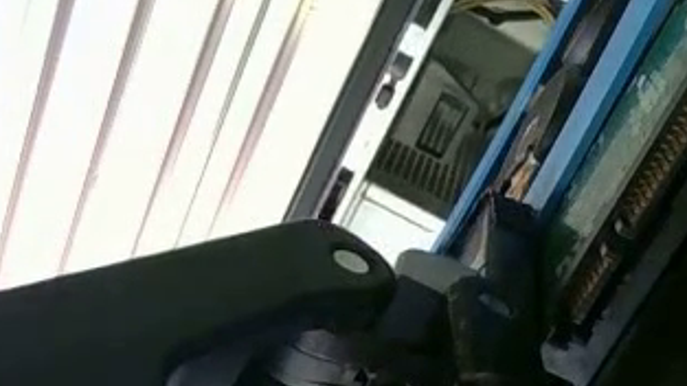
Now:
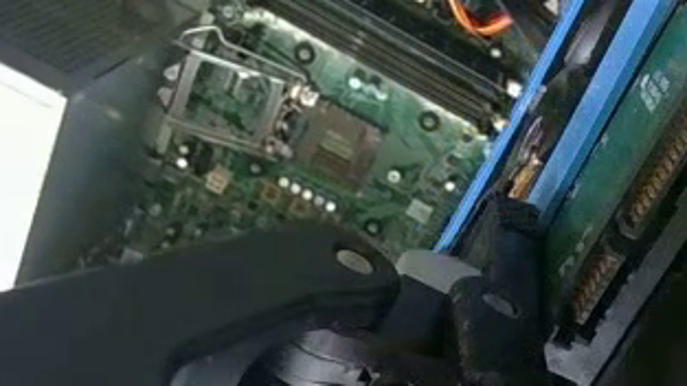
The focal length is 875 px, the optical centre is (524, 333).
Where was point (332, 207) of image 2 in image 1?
hidden
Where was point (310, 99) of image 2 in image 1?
hidden
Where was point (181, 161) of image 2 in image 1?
hidden
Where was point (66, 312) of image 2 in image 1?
on the gripper
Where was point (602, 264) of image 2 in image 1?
moved
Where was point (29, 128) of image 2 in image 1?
hidden
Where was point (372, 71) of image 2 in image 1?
out of view
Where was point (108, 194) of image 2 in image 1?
hidden
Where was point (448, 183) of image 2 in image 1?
out of view
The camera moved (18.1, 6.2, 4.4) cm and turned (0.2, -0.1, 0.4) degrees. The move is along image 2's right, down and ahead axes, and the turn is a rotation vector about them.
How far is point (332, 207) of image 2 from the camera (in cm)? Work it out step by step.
In image 1: hidden, so can't triangulate
Estimated depth: about 50.8 cm
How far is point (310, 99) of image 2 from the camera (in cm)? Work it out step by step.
In image 1: hidden, so can't triangulate
Estimated depth: about 47.8 cm
